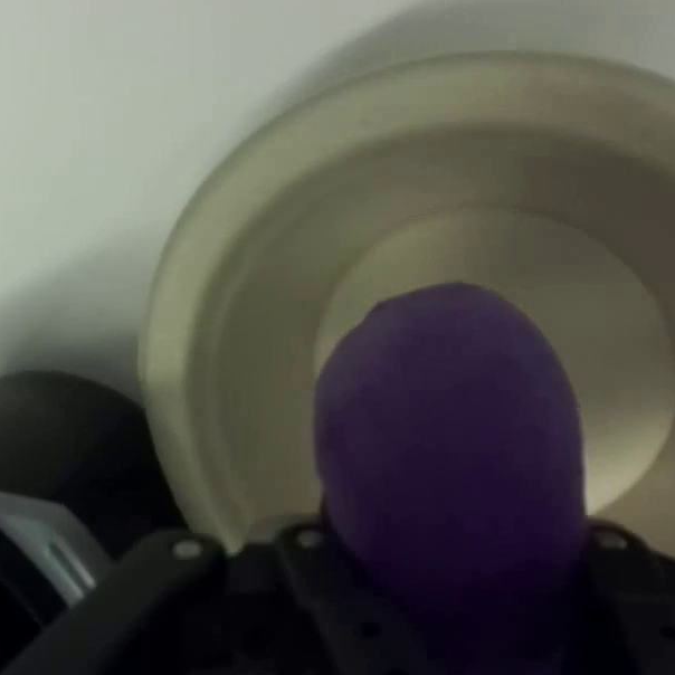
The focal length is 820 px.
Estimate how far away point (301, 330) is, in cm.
21.6
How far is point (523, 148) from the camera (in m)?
0.158
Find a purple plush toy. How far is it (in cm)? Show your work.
Position in the image: (444, 414)
Edge pixels: (324, 490), (582, 476)
Apparent size = sqrt((582 - 324)^2 + (490 - 476)^2) = 258 px
Actual size: about 4.1 cm
Distance from the camera = focal length * actual size / apparent size = 820 * 4.1 / 258 = 13.0 cm
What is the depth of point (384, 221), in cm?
19.6
